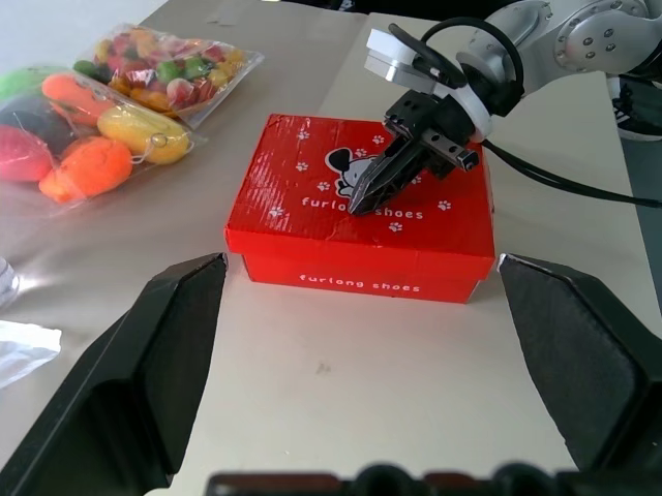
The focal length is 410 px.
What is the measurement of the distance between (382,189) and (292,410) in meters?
0.174

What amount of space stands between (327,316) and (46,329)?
22.3 cm

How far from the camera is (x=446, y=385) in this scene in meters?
0.302

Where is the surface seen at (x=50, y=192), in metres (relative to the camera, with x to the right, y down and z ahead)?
(-0.261, -0.052, 0.371)

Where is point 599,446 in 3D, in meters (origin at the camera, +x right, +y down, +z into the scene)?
(0.044, 0.033, 0.067)

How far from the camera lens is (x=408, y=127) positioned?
10.81 inches

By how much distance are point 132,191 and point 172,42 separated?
0.681ft

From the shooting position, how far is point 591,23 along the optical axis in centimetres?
25.7

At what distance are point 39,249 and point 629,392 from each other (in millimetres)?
443

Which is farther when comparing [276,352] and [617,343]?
[276,352]

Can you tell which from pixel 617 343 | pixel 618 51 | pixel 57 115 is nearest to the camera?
pixel 617 343

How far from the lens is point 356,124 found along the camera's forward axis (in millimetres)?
385

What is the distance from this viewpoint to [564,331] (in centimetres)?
7.6

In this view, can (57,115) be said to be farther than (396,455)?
Yes

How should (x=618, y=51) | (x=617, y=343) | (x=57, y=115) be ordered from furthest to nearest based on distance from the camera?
1. (x=57, y=115)
2. (x=618, y=51)
3. (x=617, y=343)

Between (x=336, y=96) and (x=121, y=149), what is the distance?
10.73 inches

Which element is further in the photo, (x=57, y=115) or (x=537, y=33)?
(x=57, y=115)

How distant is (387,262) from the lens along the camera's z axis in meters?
0.308

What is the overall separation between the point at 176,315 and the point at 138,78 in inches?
18.75

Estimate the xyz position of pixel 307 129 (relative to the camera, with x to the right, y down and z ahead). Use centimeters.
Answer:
(-2.3, -11.2, 38.1)

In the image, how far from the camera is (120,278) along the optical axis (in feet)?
1.187

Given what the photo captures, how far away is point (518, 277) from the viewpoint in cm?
9.6

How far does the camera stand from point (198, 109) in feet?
1.525
